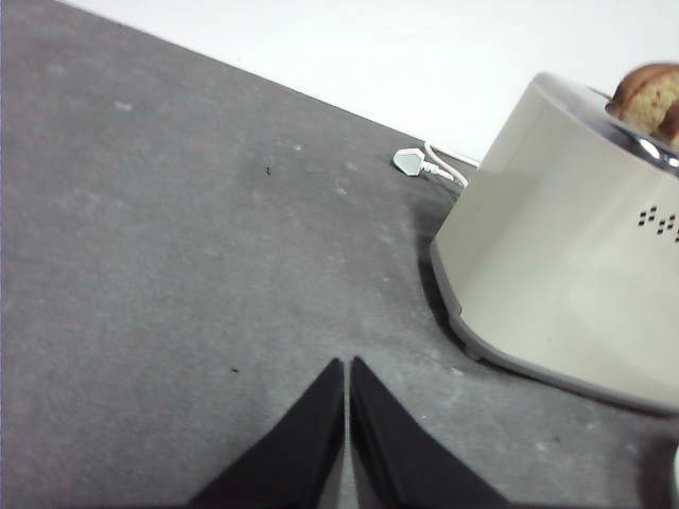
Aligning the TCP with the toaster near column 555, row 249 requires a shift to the right.
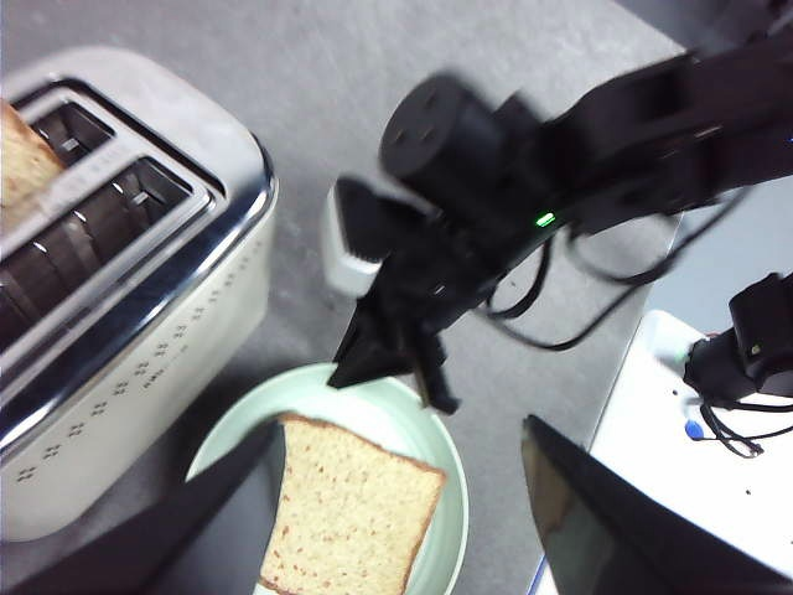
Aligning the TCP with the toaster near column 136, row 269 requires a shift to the left.
